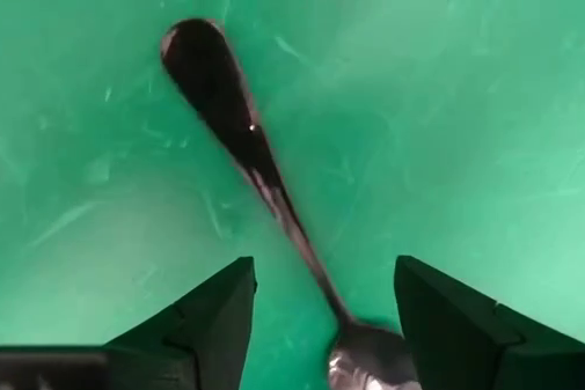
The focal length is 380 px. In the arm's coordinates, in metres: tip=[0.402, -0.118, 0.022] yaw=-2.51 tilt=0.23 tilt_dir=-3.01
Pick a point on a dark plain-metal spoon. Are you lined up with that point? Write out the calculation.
Dark plain-metal spoon: pixel (256, 174)
Spot straight below the gripper: (299, 230)
Error right in the image ≈ -0.014 m
Error up in the image ≈ 0.021 m
Image right, in the arm's axes = (cos(yaw), sin(yaw)) = (cos(-2.51), sin(-2.51)) = (-0.807, -0.590)
Image up, in the arm's axes = (-sin(yaw), cos(yaw)) = (0.590, -0.807)
Move = error right × image right + error up × image up = -0.014 × (-0.807, -0.590) + 0.021 × (0.590, -0.807) = (0.024, -0.009) m
Target = tip + move = (0.402, -0.118) + (0.024, -0.009) = (0.426, -0.127) m
Length of the move = √(0.024² + (-0.009)²) = 0.026 m
Lined up (within 0.02 m)? 0.026 ≥ 0.02, so no
